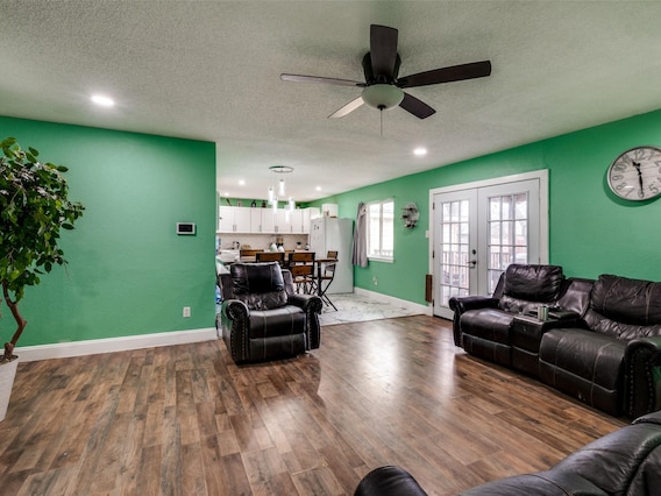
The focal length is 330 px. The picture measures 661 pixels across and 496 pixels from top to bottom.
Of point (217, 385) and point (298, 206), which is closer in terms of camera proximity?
point (217, 385)

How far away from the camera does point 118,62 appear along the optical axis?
2.29 meters

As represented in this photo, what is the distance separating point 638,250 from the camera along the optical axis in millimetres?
3115

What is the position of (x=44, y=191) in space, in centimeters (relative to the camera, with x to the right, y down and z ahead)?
(-195, -39, 224)

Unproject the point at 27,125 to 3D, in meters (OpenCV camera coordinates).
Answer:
(-3.11, -1.26, 3.37)

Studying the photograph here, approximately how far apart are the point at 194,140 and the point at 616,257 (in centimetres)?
485

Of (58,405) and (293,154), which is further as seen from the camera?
(293,154)

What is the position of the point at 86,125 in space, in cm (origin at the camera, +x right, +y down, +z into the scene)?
(-263, -132, 354)

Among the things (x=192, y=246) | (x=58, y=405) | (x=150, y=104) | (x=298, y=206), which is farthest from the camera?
(x=298, y=206)

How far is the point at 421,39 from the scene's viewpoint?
2.00 m

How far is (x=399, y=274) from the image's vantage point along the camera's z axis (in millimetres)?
6295

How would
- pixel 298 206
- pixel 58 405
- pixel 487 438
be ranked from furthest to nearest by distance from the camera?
pixel 298 206
pixel 58 405
pixel 487 438

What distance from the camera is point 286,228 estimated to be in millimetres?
9119

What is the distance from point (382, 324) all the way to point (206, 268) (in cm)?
264

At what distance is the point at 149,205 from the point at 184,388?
7.19 feet

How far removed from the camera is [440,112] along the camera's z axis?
3.10 m

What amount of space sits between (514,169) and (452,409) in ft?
10.6

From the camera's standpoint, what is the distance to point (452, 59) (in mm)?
2236

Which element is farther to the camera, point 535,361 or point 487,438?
point 535,361

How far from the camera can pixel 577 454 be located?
1118 millimetres

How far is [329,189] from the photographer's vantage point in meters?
7.85

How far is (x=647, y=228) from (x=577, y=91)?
1.52m

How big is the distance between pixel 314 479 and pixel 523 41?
9.25 feet
